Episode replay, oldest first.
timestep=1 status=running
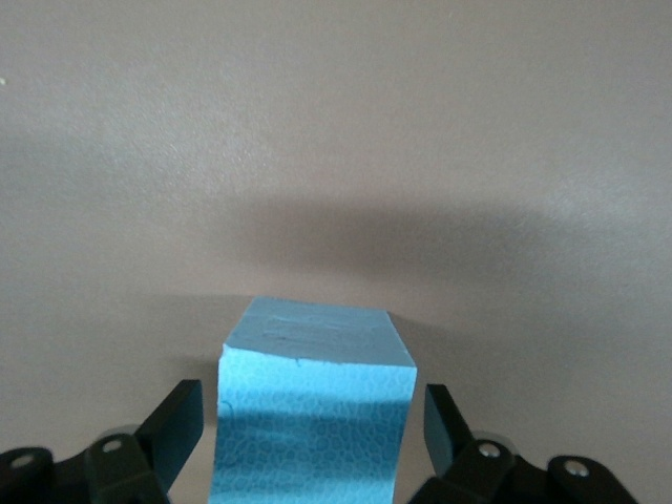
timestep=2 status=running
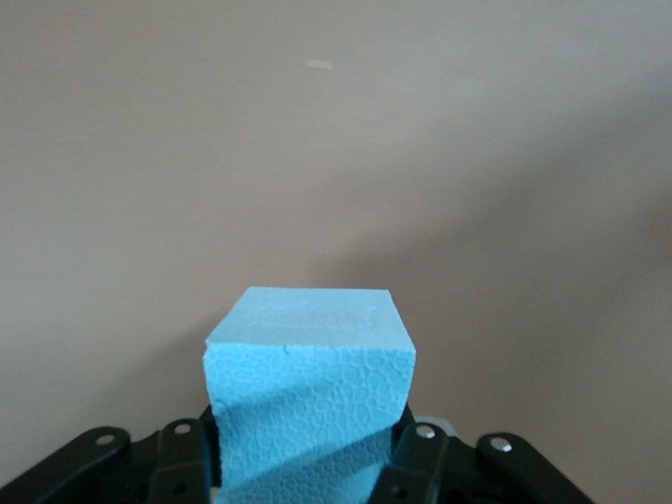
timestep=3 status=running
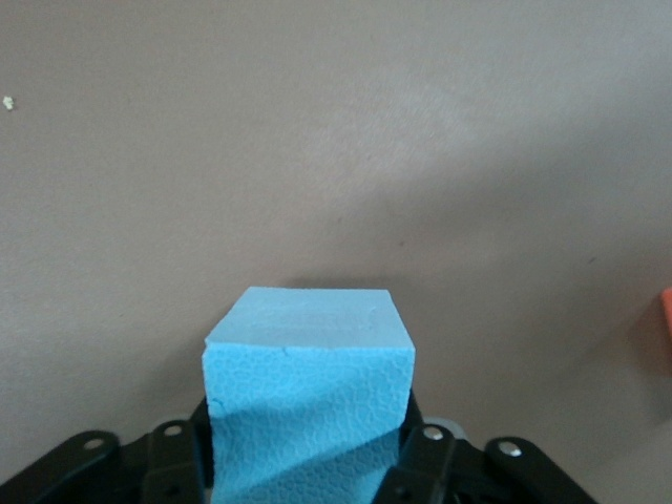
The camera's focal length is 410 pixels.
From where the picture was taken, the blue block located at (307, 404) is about 119 mm away.
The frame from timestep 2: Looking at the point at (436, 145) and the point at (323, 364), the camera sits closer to the point at (323, 364).
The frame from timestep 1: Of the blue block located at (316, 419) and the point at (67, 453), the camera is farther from the point at (67, 453).
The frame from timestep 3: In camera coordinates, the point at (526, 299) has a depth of 212 mm.
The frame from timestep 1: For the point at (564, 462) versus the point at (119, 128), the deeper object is the point at (119, 128).
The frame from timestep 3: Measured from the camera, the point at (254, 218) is 185 mm away.
